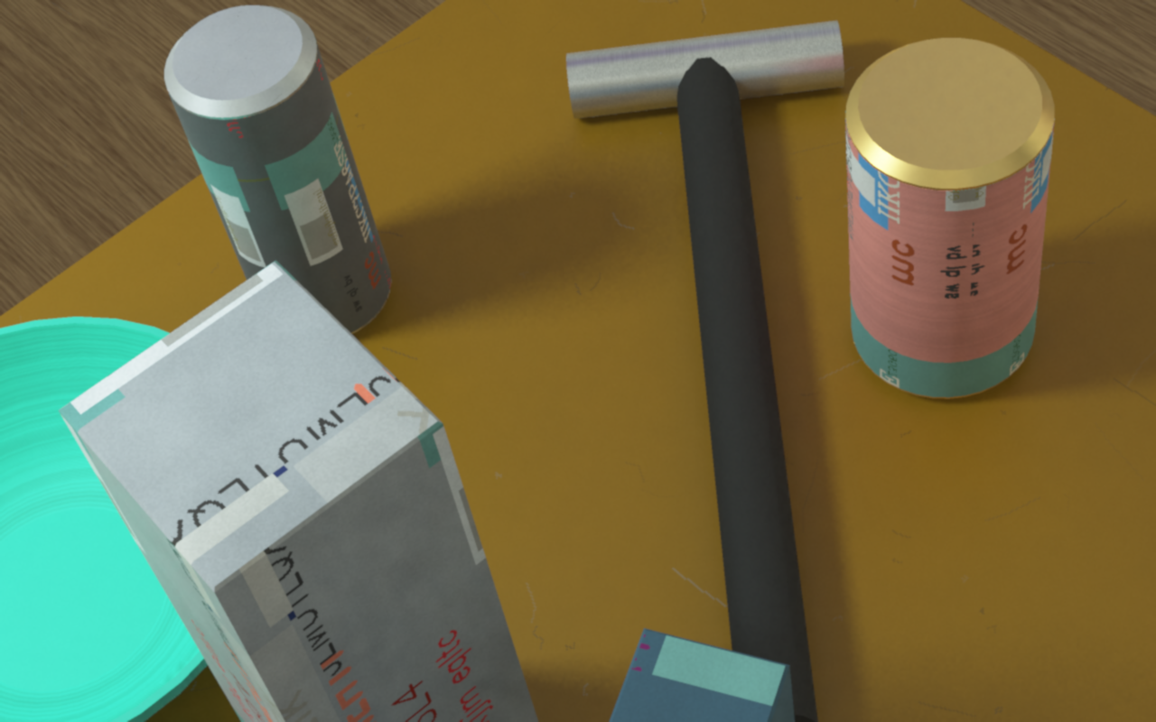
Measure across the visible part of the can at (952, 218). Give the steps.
Real span ~ 6.4 cm
Edge pixels: (848, 218), (1045, 218)
Span in pixels = 1045 - 848 = 197 px
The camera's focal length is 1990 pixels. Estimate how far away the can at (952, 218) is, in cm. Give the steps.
Distance = focal length * real span / span in pixels = 1990 * 6.4 / 197 = 64.6 cm
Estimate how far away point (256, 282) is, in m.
0.501
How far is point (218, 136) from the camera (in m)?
0.672
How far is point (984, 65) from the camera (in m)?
0.644
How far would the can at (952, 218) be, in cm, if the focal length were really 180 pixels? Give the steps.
Distance = focal length * real span / span in pixels = 180 * 6.4 / 197 = 5.8 cm
